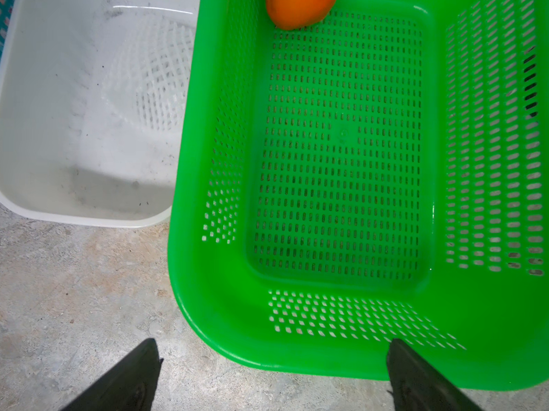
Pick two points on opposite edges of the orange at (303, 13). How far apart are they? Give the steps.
True size ≈ 5.9 cm
Endpoints: (268, 13), (327, 13)
Size in the image = 327 − 268 = 59 px
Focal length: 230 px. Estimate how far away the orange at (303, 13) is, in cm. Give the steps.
Depth = focal length × true size / size in the image = 230 × 5.9 / 59 = 23.0 cm
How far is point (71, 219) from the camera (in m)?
0.17
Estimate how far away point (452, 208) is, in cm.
22.5
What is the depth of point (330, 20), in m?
0.26
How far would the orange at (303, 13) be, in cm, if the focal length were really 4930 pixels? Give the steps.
Depth = focal length × true size / size in the image = 4930 × 5.9 / 59 = 493.0 cm
